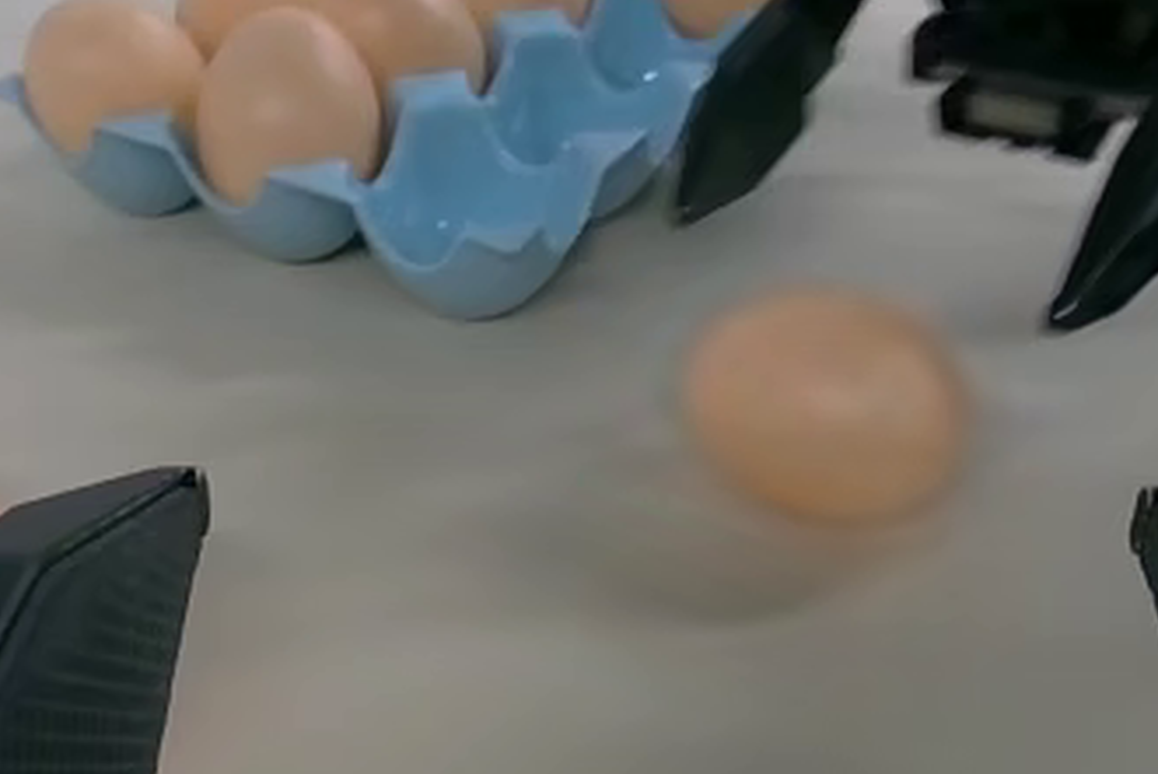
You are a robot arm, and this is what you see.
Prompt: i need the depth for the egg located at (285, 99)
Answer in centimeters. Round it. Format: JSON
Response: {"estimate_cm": 28}

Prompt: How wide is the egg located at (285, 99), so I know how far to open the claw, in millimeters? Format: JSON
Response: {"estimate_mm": 37}

